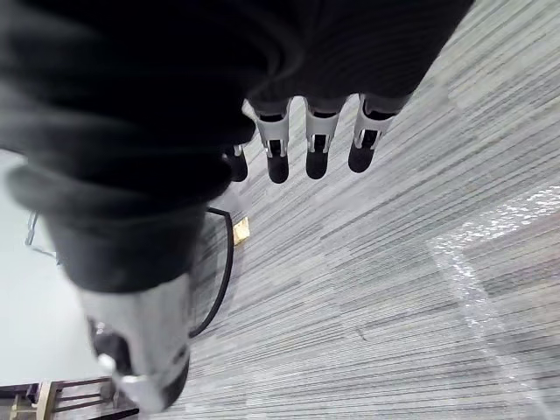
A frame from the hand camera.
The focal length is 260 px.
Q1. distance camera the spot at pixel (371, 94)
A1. I'd estimate 101 mm.

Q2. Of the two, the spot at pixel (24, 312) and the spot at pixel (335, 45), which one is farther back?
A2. The farther one is the spot at pixel (24, 312).

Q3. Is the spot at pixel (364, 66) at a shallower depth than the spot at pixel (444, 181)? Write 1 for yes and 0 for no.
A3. 1

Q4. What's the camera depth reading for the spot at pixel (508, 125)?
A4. Approximately 517 mm.

